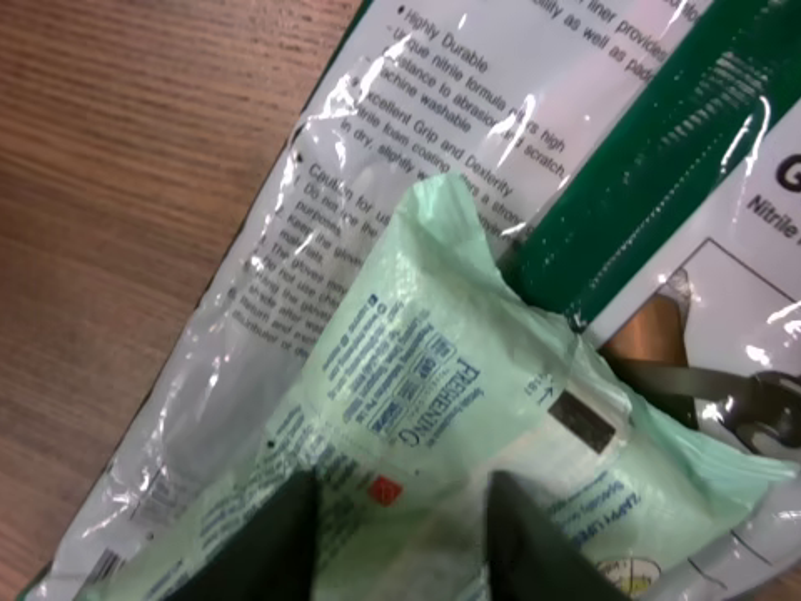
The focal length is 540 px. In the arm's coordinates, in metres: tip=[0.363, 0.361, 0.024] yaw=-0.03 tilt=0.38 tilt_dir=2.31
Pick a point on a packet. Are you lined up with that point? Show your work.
Packet: pixel (446, 376)
Spot straight below the gripper: (400, 498)
Error right in the picture ≈ 0.008 m
Error up in the picture ≈ 0.024 m
Picture right, in the arm's axes = (cos(yaw), sin(yaw)) = (cos(-0.03), sin(-0.03)) = (1.000, -0.030)
Picture up, in the arm's axes = (-sin(yaw), cos(yaw)) = (0.030, 1.000)
Move = error right × picture right + error up × picture up = 0.008 × (1.000, -0.030) + 0.024 × (0.030, 1.000) = (0.009, 0.024) m
Target = tip + move = (0.363, 0.361) + (0.009, 0.024) = (0.372, 0.385) m
Length of the move = √(0.009² + 0.024²) = 0.026 m
Lined up (within 0.02 m)? 0.026 ≥ 0.02, so no
